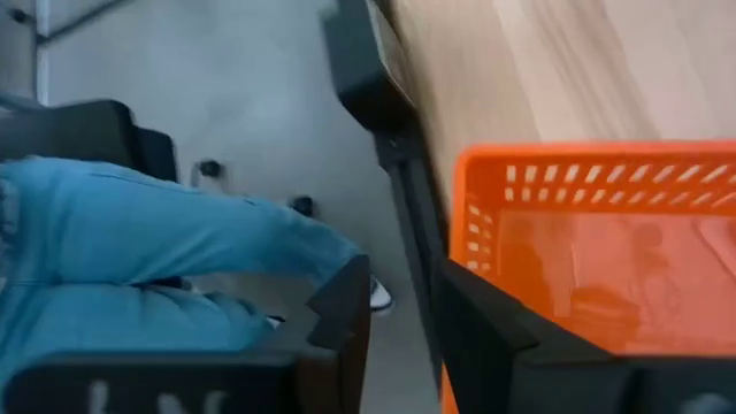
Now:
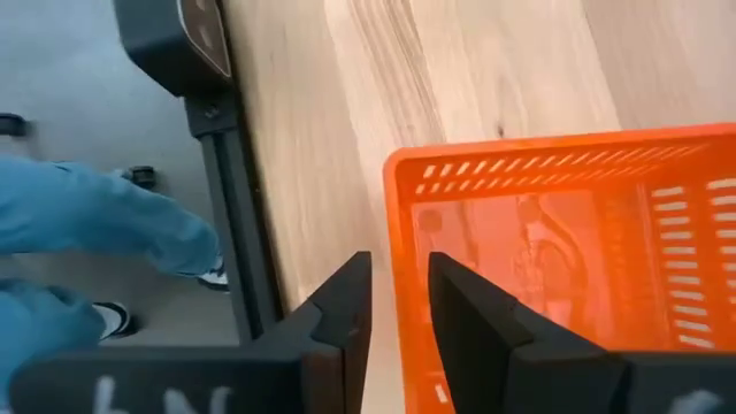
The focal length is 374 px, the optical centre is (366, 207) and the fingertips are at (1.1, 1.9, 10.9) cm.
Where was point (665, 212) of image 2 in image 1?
out of view
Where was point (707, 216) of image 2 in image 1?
out of view
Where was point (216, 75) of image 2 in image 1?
[406, 105]
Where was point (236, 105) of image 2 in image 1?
[418, 132]
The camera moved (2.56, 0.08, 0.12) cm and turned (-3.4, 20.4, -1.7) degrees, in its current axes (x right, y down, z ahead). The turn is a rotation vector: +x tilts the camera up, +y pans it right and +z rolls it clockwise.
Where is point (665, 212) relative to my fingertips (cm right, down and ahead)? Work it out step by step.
Match in image 1: out of view, so can't triangulate
Estimated depth ≈ 18.2 cm
Right of the camera ≈ 14.7 cm
Down from the camera ≈ 0.2 cm
From the fingertips = (right, down, depth) - fingertips = (14.7, 0.2, 18.2) - (1.1, 1.9, 10.9) = (13.6, -1.7, 7.3) cm
Between the fingers? no
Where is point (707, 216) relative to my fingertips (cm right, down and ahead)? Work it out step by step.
Match in image 1: out of view, so can't triangulate
Estimated depth ≈ 16.4 cm
Right of the camera ≈ 15.2 cm
Down from the camera ≈ 0.4 cm
From the fingertips = (right, down, depth) - fingertips = (15.2, 0.4, 16.4) - (1.1, 1.9, 10.9) = (14.1, -1.5, 5.5) cm
Between the fingers? no
